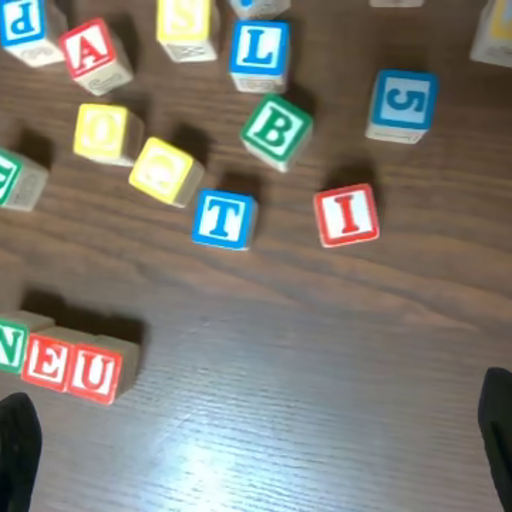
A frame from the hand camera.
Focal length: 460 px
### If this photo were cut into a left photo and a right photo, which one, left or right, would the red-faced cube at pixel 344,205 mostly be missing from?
left

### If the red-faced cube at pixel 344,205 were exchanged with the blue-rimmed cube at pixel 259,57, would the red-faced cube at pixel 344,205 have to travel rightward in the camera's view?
no

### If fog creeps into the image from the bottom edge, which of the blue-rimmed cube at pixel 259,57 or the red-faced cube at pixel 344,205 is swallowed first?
the red-faced cube

